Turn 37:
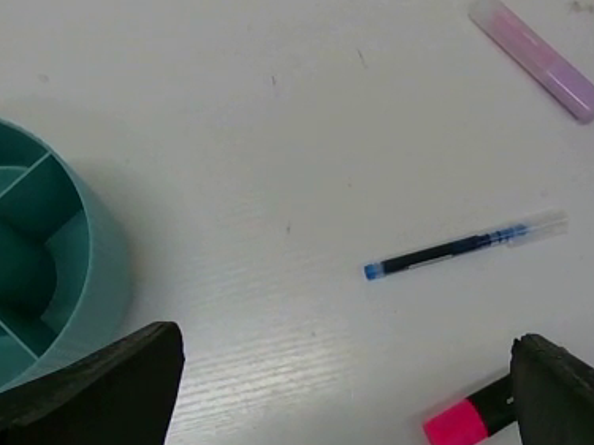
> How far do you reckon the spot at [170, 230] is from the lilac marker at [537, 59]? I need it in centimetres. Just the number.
28.0
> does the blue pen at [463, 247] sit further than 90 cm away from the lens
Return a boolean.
False
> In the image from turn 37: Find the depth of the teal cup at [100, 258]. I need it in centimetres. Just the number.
32.2
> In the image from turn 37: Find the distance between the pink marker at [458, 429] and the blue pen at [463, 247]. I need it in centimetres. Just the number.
11.7
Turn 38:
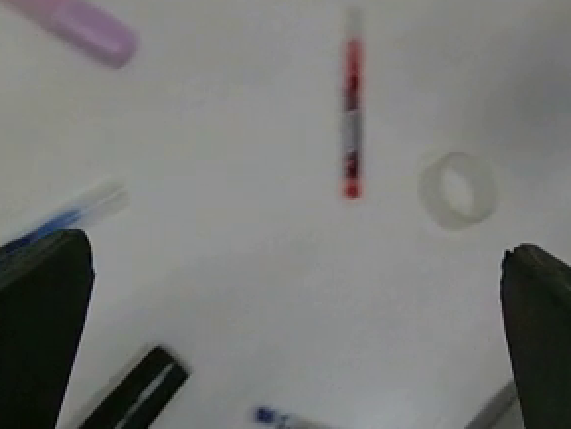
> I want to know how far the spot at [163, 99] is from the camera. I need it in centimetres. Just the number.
46.0
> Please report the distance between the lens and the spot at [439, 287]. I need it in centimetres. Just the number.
50.4
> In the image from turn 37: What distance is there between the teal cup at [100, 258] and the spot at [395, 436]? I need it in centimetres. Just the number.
20.0
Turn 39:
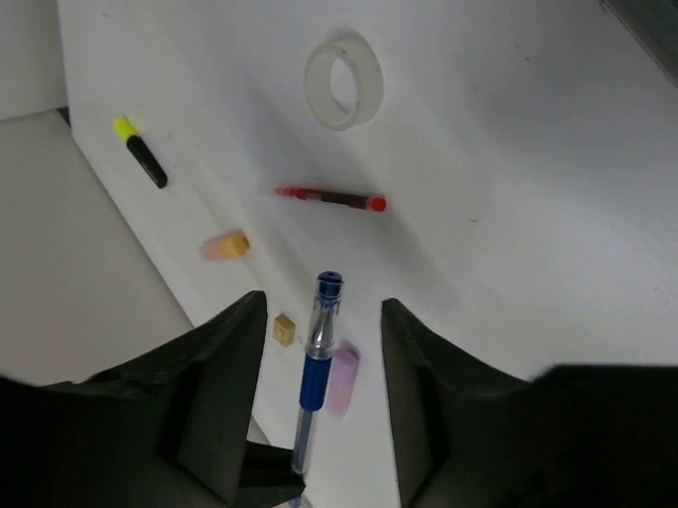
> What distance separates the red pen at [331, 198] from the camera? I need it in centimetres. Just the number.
31.1
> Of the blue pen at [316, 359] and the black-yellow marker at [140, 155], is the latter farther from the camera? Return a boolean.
True
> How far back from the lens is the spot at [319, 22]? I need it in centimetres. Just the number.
26.0
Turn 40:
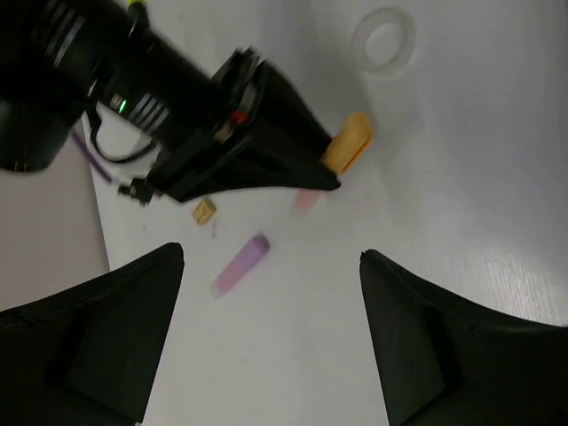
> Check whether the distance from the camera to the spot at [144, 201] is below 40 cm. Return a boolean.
True
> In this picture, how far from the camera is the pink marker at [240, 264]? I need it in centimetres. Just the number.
42.8
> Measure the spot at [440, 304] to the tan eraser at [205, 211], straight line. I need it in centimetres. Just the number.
39.1
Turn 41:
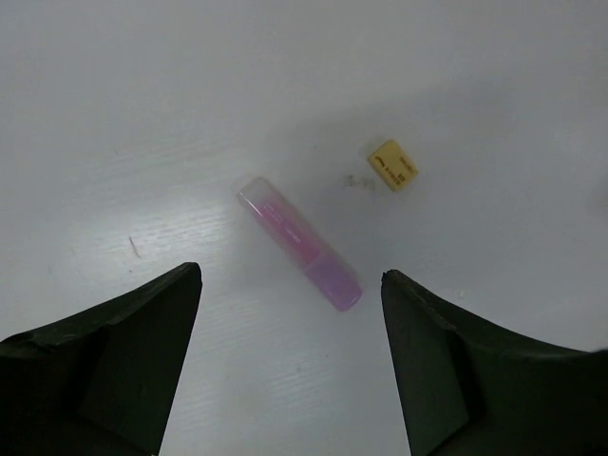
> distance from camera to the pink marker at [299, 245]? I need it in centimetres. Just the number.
28.6
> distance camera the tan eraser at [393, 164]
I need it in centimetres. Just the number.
27.5
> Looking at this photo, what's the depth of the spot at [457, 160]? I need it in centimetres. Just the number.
28.9
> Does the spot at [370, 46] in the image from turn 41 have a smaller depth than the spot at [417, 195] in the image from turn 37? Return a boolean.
True
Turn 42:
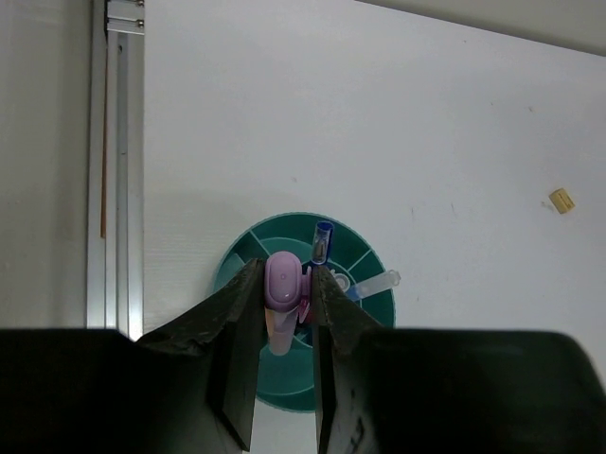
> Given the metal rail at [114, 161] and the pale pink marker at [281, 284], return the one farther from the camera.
metal rail
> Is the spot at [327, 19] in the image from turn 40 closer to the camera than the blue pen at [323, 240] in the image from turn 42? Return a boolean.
False
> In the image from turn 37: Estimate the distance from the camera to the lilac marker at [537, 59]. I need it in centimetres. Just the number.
43.4
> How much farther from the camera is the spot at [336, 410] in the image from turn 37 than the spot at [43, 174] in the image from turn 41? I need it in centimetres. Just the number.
10.6
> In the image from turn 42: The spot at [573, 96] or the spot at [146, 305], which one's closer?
spot at [146, 305]
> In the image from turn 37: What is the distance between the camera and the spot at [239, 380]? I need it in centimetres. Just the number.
38.4
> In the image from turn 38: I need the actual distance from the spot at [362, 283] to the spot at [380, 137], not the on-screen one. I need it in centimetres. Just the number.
10.3
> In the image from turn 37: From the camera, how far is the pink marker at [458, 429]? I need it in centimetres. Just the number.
35.6
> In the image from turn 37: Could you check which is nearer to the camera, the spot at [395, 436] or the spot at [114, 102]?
spot at [395, 436]
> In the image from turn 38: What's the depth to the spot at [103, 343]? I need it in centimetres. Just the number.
40.6
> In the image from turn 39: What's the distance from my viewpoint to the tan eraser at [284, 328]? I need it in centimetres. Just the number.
45.1
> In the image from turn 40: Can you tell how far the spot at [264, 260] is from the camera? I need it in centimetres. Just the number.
41.3
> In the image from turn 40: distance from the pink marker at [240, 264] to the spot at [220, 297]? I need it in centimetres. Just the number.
6.9
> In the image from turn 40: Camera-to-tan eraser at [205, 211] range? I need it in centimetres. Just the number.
44.8
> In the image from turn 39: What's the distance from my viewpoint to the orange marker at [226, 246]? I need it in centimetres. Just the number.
45.6
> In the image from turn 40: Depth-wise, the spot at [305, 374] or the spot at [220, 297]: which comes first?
spot at [305, 374]
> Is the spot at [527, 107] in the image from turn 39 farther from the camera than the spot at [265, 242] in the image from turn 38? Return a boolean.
False
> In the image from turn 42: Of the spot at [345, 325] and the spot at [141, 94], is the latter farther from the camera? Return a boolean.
True
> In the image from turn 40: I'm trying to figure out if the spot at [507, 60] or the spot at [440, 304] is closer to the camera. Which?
spot at [440, 304]
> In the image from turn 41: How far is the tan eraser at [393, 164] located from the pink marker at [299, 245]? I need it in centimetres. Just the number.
9.2
